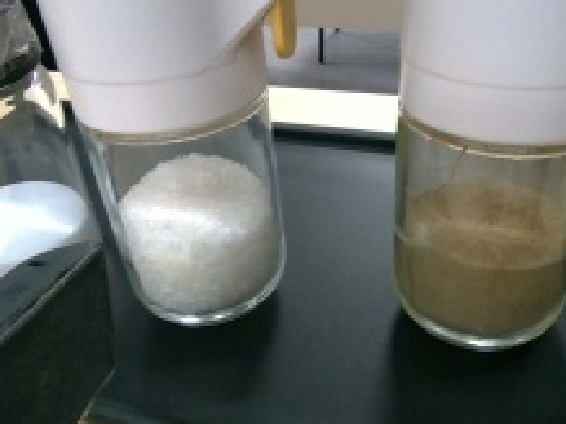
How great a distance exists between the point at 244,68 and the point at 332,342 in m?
0.099

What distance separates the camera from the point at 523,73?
0.126 meters

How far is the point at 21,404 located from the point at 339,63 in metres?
2.242

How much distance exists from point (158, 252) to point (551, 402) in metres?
0.133

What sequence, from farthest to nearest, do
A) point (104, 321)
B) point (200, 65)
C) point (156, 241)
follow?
1. point (156, 241)
2. point (200, 65)
3. point (104, 321)

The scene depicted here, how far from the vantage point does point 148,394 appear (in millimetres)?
185

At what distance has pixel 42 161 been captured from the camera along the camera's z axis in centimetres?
20.3

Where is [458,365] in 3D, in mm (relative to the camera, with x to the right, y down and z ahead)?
(59, 52, 185)

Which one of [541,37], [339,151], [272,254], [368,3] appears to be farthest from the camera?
[368,3]

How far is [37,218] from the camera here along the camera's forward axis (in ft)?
0.683

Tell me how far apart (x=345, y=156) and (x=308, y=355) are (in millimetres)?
138

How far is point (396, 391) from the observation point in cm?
17.9

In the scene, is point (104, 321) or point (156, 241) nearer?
point (104, 321)

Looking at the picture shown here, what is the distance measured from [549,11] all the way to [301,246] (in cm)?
14.7

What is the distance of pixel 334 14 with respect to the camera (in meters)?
1.552

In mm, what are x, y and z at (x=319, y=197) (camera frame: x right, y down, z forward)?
(18, -7, 274)

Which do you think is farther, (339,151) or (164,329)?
(339,151)

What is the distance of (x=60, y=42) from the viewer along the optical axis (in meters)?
0.152

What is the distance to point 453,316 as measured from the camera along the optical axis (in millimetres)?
175

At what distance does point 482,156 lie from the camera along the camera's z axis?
0.141 m

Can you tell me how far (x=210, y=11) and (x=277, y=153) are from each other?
0.172 metres

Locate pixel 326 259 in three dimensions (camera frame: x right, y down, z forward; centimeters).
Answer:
(1.9, 2.0, 23.6)

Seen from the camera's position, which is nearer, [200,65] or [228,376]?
[200,65]
